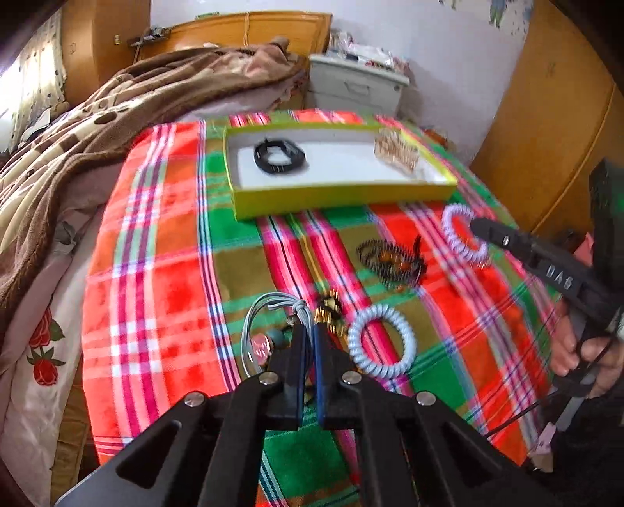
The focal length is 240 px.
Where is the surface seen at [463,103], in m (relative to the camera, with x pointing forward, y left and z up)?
(0.913, -0.889, 0.948)

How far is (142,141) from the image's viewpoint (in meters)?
0.28

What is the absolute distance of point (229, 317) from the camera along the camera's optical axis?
0.518 feet

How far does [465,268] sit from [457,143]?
4.542ft

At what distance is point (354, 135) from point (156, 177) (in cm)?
28.5

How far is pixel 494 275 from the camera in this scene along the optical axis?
0.723ft

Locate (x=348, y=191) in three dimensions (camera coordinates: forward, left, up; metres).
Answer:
(0.219, -0.038, 0.073)

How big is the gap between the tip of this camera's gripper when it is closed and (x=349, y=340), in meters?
0.04

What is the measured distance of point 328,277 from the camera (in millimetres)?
189

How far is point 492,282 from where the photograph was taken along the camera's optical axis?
0.21 metres

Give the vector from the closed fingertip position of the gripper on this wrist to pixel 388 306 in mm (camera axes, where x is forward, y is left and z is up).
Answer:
(43, -60, 6)

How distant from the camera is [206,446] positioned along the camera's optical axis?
5.1 centimetres

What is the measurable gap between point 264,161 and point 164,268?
0.513 feet

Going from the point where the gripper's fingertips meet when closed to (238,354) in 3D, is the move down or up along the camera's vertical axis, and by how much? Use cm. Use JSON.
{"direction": "down", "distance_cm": 2.1}

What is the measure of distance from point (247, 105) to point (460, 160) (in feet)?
4.33

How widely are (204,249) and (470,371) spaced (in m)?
0.24

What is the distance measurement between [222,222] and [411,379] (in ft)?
0.66

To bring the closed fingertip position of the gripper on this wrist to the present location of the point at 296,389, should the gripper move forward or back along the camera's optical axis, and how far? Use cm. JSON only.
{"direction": "back", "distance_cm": 5.6}

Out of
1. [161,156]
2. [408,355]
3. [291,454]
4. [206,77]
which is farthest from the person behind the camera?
[206,77]

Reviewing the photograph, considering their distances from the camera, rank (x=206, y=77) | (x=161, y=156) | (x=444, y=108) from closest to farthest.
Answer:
1. (x=161, y=156)
2. (x=206, y=77)
3. (x=444, y=108)

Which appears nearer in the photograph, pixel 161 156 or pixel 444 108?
pixel 161 156

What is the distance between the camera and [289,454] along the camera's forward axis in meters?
0.11

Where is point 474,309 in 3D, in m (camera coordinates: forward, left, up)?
(0.188, -0.159, -0.039)

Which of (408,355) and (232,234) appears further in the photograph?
(232,234)

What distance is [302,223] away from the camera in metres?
0.22

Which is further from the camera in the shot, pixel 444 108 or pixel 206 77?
pixel 444 108

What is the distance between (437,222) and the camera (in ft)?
0.83
